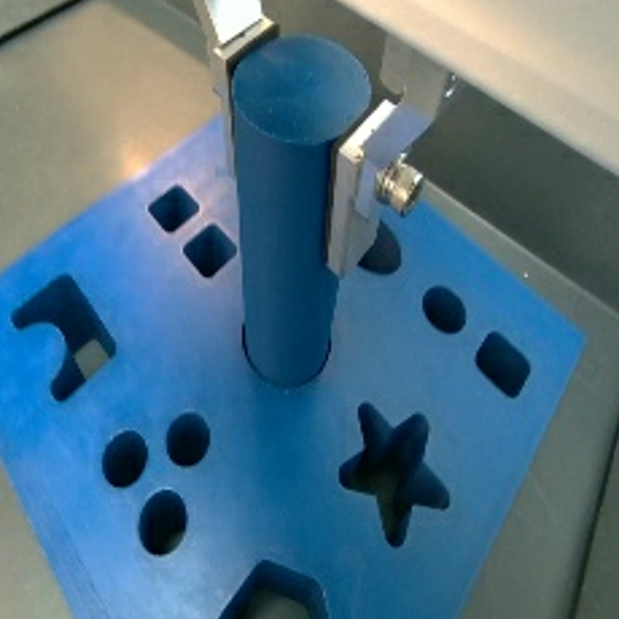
The real width of the round silver knurled screw is roughly 10 millimetres.
Relative to the camera, the round silver knurled screw sits at a depth of 105 millimetres.
